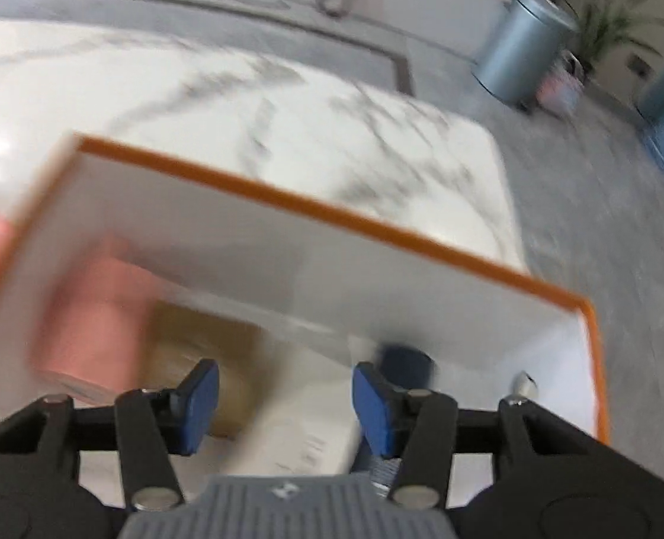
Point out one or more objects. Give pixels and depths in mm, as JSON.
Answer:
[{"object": "orange box", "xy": [328, 212], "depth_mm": 206}]

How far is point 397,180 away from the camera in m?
0.409

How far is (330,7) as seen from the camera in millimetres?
1433

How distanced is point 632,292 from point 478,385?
1.193 meters

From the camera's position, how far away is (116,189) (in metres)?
0.207

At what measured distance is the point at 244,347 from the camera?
231 millimetres

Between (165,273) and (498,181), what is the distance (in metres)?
0.366

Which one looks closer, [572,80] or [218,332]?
[218,332]

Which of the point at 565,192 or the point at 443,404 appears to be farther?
the point at 565,192

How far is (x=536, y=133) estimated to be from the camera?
143.9cm

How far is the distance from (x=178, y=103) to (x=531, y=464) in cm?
40.4

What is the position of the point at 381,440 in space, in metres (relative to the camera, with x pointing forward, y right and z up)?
(0.097, 0.012, -0.040)

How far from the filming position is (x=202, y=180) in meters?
0.198

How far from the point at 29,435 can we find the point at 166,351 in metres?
0.148

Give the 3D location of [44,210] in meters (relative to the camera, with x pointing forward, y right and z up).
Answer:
(0.171, -0.131, 0.027)

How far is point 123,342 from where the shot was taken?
7.97 inches

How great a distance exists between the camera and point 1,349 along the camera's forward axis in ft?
0.516

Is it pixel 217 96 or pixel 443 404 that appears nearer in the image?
pixel 443 404
